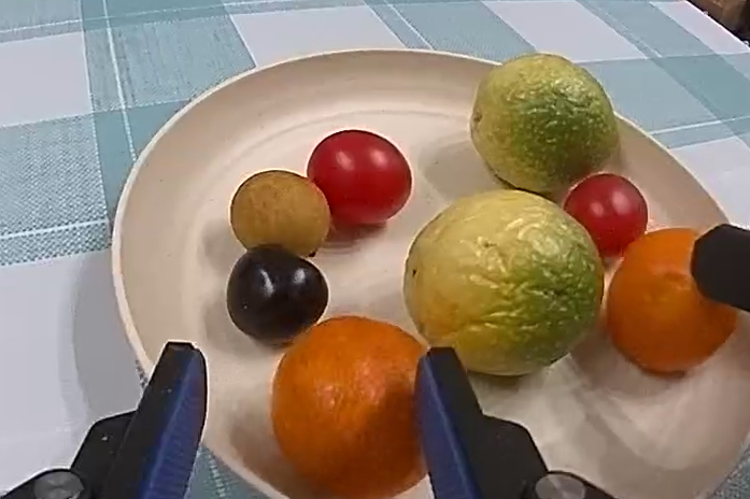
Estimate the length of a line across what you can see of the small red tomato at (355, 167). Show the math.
Real span ~ 3.5 cm
Endpoints: (335, 133), (387, 219)
Span in the image = sqrt((387 - 335)**2 + (219 - 133)**2) = 100 px
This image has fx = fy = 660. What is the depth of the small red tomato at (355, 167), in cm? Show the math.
Distance from the camera = focal length * real span / span in the image = 660 * 3.5 / 100 = 23.1 cm
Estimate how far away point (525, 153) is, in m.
0.239
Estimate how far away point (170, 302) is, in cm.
19.9
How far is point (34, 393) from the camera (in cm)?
18.2
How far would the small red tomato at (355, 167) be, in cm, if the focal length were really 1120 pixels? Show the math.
Distance from the camera = focal length * real span / span in the image = 1120 * 3.5 / 100 = 39.2 cm
